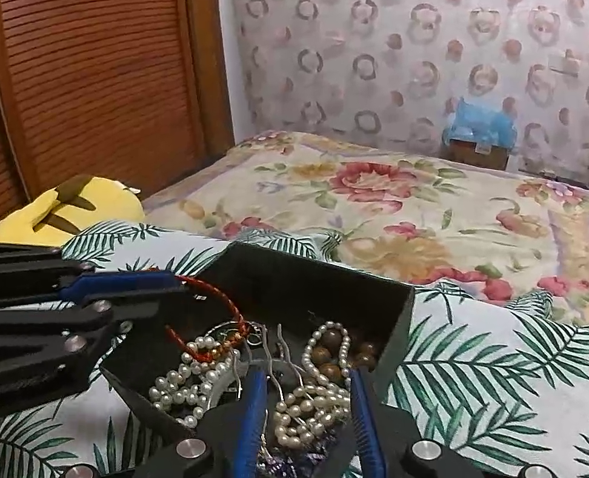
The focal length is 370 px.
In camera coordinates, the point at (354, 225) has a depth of 0.92 meters.
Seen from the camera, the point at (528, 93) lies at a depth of 1.53 meters.
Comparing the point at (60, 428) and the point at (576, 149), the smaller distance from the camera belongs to the point at (60, 428).
